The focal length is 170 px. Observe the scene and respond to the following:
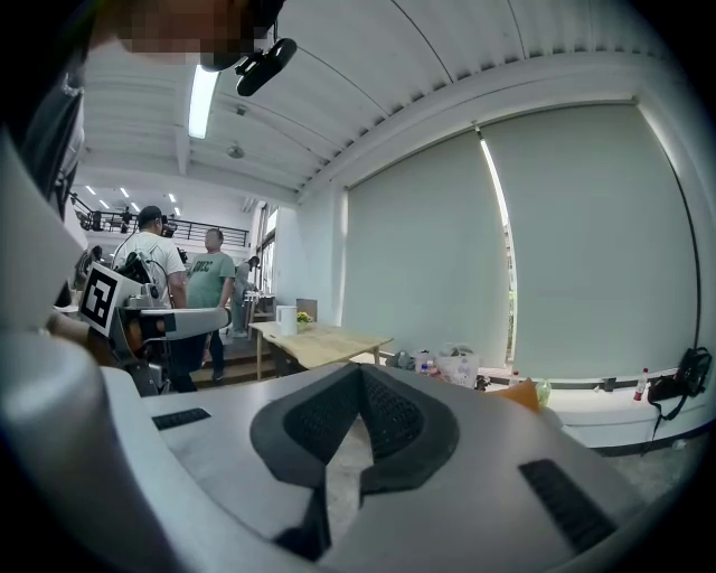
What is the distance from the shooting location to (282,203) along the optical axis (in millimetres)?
2688

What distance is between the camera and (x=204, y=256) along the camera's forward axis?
134.3 centimetres

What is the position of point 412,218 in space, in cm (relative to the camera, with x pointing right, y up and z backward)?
(51.3, 62.7, -156.1)

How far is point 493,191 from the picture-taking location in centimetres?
103.4

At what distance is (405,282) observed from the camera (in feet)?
5.27

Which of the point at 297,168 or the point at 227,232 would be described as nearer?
the point at 297,168

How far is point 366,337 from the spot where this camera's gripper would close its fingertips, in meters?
1.35

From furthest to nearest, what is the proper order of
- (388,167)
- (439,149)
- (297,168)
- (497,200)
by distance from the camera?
(297,168) → (388,167) → (439,149) → (497,200)

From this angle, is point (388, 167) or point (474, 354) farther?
point (388, 167)

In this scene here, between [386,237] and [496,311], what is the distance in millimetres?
1236

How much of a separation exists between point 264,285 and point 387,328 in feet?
15.47

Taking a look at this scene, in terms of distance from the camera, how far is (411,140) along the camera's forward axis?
1410mm

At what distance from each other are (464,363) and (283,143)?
9.896 feet

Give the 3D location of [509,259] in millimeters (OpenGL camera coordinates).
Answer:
(1083, 173, -990)

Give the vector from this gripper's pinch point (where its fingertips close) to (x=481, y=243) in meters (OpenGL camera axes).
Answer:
(0.947, 0.359, -1.025)

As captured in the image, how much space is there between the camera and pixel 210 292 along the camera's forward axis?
1363mm

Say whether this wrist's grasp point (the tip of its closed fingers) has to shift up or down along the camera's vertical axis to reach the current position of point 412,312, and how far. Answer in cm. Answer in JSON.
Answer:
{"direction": "down", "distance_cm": 22.6}

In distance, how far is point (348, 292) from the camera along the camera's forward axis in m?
2.16

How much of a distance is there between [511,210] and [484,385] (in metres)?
1.30

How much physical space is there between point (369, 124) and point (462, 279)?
1.89 metres

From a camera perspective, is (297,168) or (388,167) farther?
(297,168)

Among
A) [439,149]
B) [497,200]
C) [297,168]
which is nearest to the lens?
[497,200]

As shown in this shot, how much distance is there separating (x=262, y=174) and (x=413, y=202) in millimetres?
2368

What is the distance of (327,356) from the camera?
94.3cm

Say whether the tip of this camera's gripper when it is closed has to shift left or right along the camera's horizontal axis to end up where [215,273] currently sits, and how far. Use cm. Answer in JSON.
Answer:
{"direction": "left", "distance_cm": 141.2}

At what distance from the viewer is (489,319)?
3.559 feet

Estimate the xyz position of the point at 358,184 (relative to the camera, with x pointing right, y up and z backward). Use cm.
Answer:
(-1.5, 134.4, -212.1)
